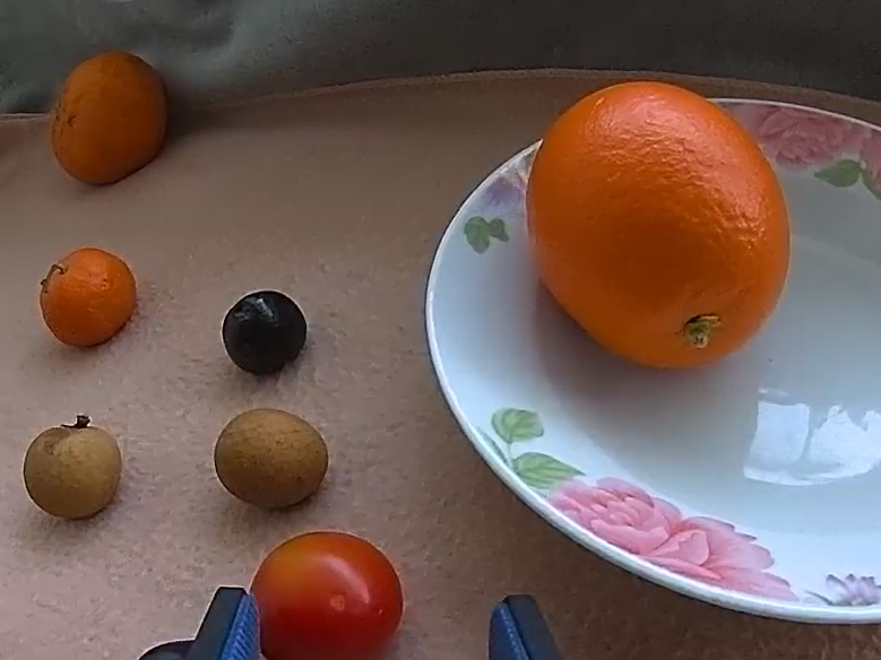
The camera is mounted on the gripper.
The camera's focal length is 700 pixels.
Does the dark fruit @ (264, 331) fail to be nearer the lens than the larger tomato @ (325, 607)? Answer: yes
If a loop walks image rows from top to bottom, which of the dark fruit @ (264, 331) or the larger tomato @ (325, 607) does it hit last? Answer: the larger tomato
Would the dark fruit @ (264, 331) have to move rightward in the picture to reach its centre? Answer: yes
